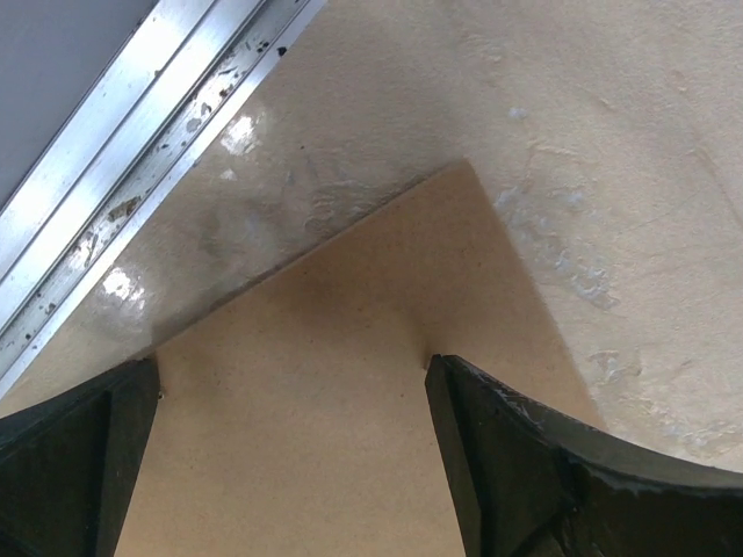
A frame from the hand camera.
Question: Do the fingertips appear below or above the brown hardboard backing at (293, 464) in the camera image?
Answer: above

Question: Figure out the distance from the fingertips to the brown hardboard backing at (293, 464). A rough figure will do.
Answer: 4 cm

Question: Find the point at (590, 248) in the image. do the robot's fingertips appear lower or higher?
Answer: lower

